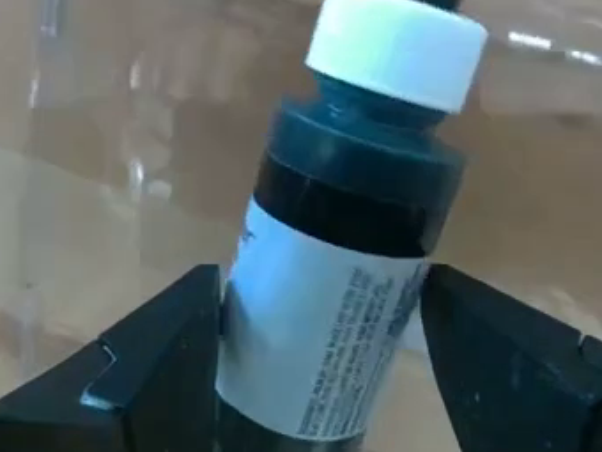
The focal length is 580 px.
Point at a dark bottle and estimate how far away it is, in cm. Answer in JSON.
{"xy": [358, 174], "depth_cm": 8.5}
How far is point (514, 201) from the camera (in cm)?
12.1
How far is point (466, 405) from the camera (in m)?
0.087
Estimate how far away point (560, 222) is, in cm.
12.1
